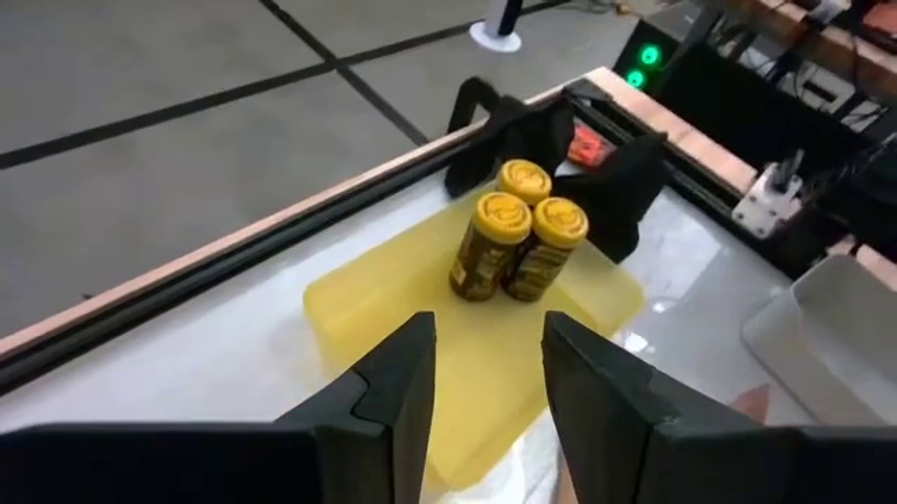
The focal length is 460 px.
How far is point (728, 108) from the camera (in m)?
1.46
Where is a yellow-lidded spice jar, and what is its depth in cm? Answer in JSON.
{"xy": [499, 226], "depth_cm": 36.6}
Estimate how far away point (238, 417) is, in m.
0.35
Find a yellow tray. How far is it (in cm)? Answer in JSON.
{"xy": [390, 284], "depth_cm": 43.8}
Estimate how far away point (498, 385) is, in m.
0.41
